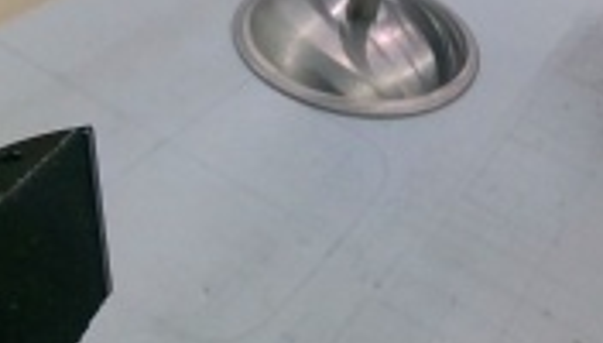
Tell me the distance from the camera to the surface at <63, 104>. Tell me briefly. Depth: 37.5 centimeters.
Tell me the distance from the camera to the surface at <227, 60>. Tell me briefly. Depth: 41.5 centimeters.
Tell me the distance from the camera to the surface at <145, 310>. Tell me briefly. Depth: 29.7 centimeters.
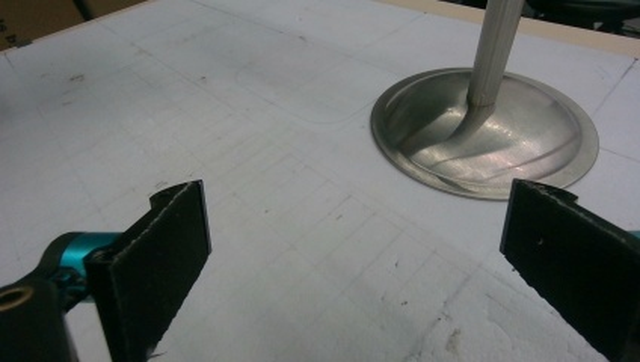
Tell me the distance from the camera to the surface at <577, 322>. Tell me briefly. Depth: 7.2 centimeters.
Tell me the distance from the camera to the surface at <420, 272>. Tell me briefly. Depth: 16.1 centimeters.
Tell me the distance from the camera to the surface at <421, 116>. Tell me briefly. Depth: 23.9 centimeters.
